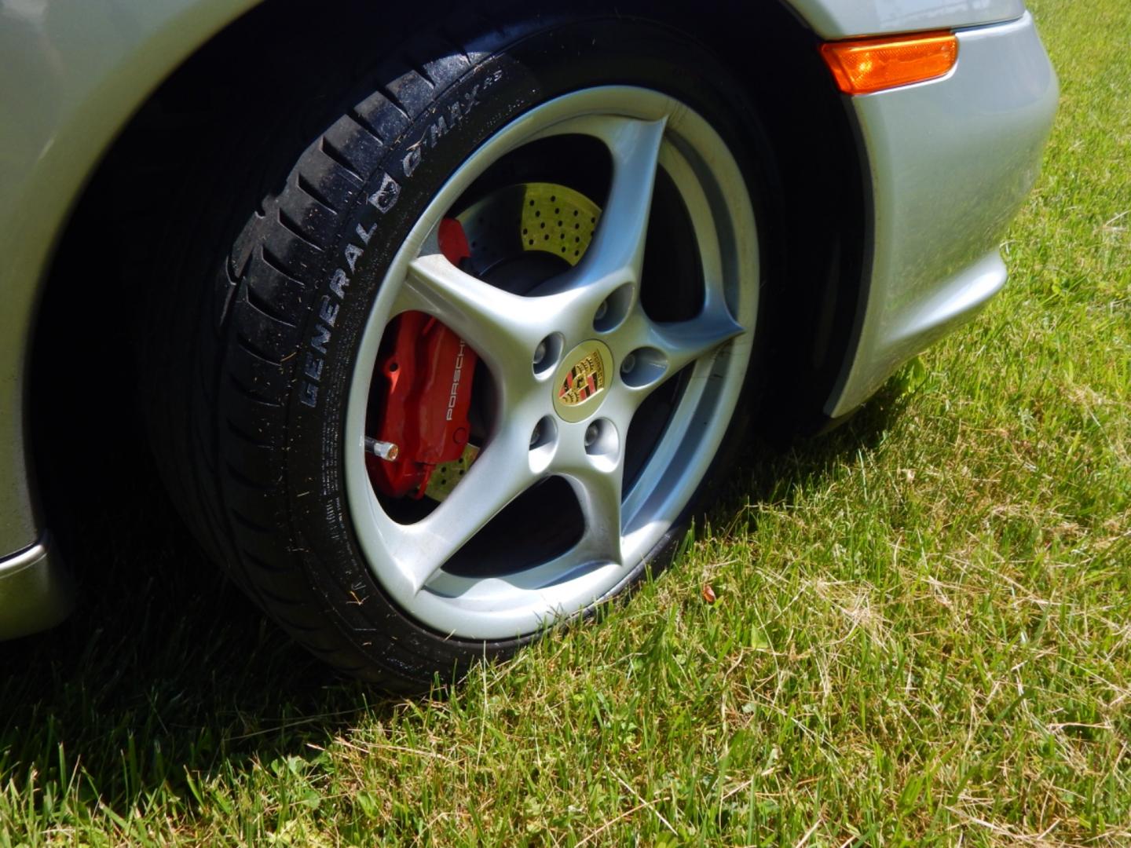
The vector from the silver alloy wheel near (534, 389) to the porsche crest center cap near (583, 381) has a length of 0.07 m.
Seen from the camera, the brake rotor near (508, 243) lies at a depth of 1.36 m.
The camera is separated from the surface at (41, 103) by 0.99 m.
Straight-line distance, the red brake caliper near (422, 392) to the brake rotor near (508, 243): 0.16 m.
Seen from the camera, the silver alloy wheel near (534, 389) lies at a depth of 1.30 m.
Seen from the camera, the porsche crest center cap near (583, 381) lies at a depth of 1.36 m.
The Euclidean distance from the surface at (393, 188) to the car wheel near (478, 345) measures 0.18 m.
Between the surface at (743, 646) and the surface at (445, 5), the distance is 0.63 m.
